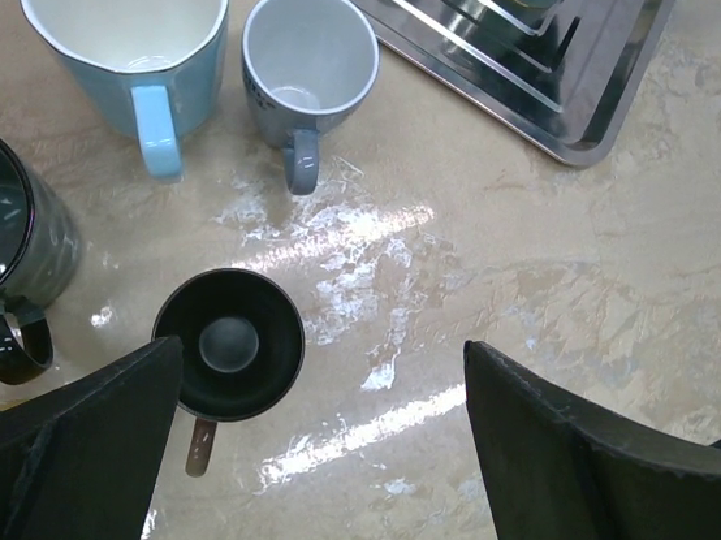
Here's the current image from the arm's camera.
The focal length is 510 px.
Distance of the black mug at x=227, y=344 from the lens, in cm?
Roughly 29.7 centimeters from the viewpoint.
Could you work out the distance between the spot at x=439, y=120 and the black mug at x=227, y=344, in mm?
About 211 millimeters apart.
